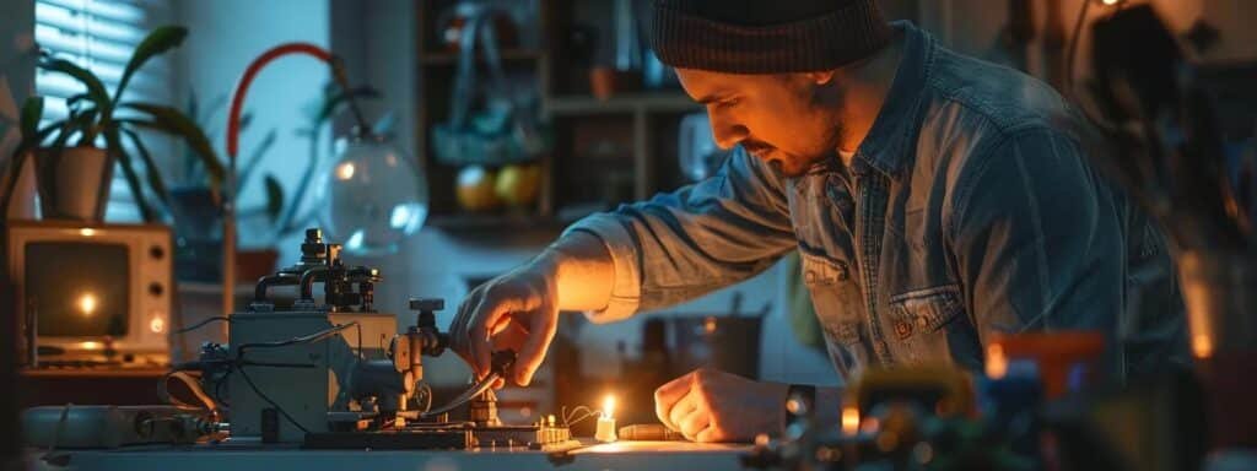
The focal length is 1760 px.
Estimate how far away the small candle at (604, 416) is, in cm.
210.0
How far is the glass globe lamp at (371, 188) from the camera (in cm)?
407.0
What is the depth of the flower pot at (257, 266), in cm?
511.7
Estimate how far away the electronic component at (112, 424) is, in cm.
202.0
